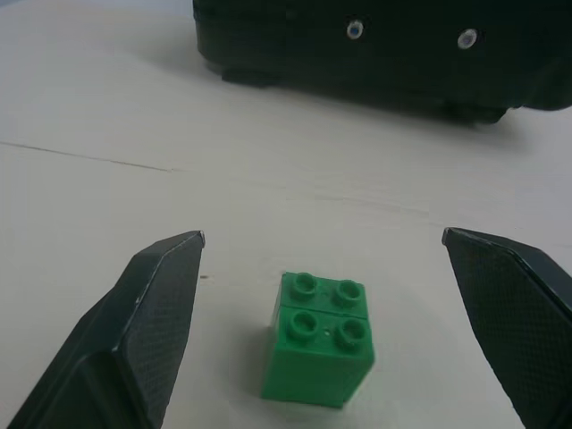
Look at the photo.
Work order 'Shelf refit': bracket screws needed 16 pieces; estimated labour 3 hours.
<question>What is the distance between the camera and pixel 514,316?</question>
<answer>7.2 centimetres.</answer>
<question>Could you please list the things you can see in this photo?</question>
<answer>There is a green toy brick with four studs, two dark gripper fingers, and a dark object with round metallic fittings, all over a pale surface.</answer>
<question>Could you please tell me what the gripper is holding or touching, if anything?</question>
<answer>Nothing; its fingers are open.</answer>
<question>Which is farther from the spot the photo was taken from, the green brick at 320,340 or pixel 173,287?</question>
<answer>The green brick at 320,340.</answer>
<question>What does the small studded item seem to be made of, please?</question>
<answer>It seems to be made of plastic.</answer>
<question>In terms of distance from the camera, does pixel 495,315 exceed pixel 328,367? (Y/N)</question>
<answer>N.</answer>
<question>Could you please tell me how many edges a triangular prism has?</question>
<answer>A triangular prism has nine edges.</answer>
<question>the depth at pixel 308,277?</question>
<answer>12.5 centimetres.</answer>
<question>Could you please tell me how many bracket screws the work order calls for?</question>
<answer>The work order calls for 16 bracket screws.</answer>
